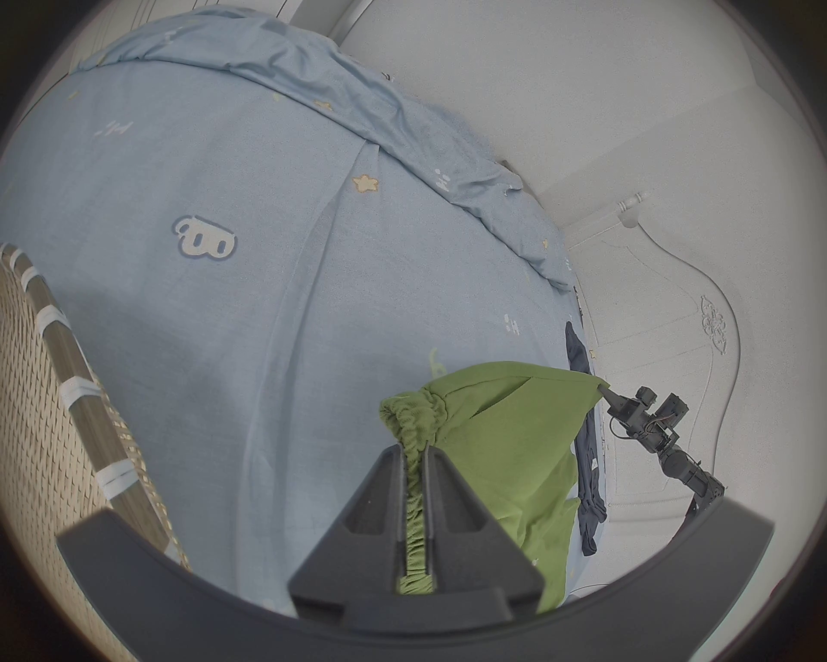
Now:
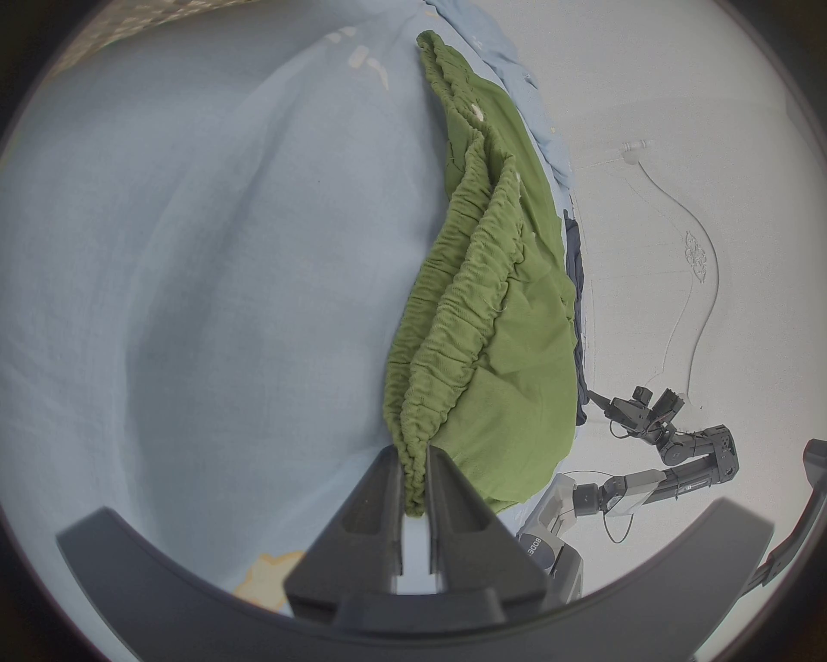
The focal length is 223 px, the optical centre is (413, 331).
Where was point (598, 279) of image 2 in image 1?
[612, 373]
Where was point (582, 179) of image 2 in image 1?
[582, 257]
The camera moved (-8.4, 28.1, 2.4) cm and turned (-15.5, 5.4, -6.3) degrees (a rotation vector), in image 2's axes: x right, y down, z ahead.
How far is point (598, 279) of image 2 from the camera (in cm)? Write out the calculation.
In image 1: (612, 373)
Lens distortion: too large to triangulate
Depth ≈ 80.6 cm
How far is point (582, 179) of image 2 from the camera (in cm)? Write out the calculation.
In image 1: (582, 257)
Lens distortion: too large to triangulate
Depth ≈ 87.1 cm
